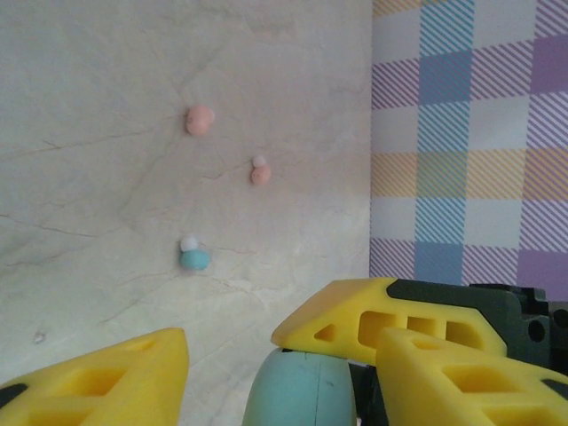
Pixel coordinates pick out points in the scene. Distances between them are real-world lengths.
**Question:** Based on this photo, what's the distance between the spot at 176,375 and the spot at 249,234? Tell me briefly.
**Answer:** It comes to 9.5 in.

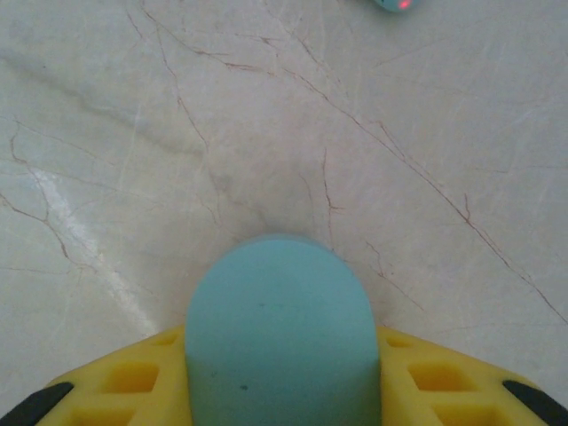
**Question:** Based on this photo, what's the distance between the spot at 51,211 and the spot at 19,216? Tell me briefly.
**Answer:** It comes to 0.4 in.

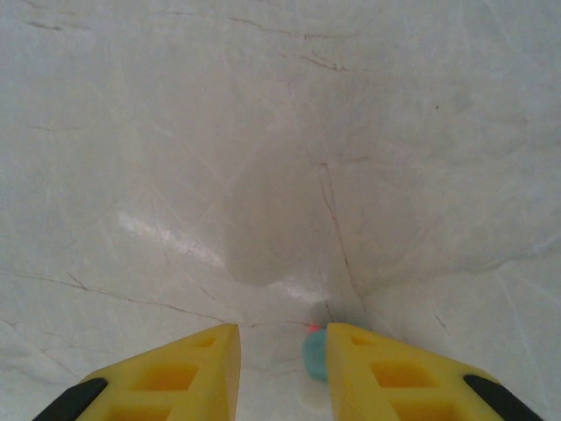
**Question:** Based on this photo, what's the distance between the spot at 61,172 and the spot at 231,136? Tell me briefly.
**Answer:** It comes to 2.2 in.

